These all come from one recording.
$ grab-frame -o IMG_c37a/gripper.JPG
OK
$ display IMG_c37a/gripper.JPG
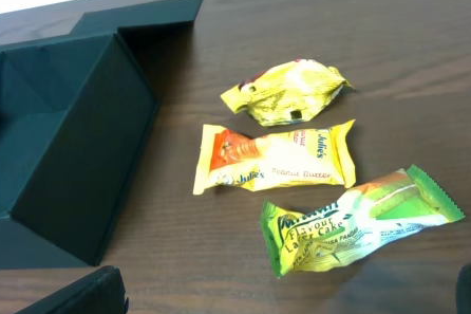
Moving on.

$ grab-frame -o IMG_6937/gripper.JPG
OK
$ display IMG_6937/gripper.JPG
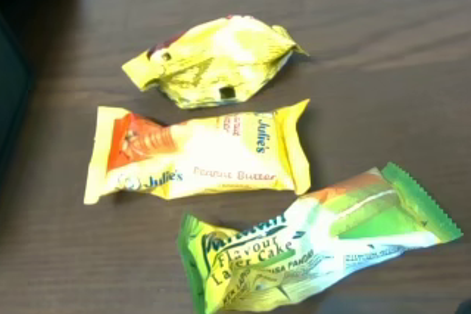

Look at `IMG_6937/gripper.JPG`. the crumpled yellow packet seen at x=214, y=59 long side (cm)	9
